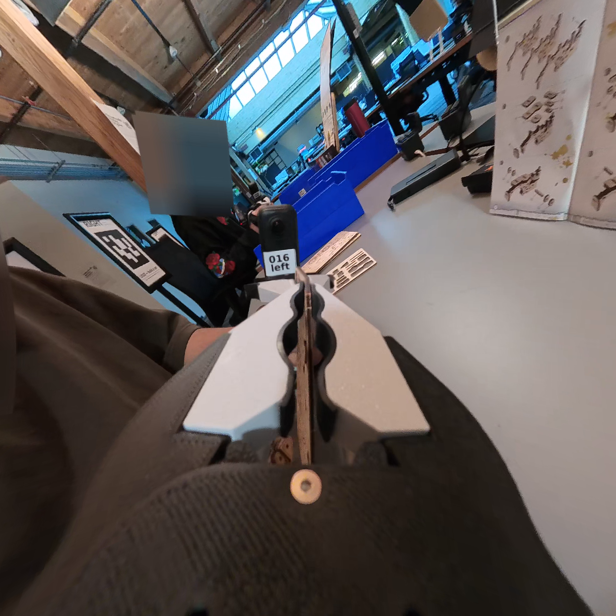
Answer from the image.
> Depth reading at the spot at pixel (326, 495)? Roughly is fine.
Approximately 5 centimetres
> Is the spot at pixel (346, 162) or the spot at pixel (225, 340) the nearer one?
The spot at pixel (225, 340)
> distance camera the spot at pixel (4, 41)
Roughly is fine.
Approximately 142 centimetres
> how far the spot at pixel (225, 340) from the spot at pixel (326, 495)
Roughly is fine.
Approximately 6 centimetres
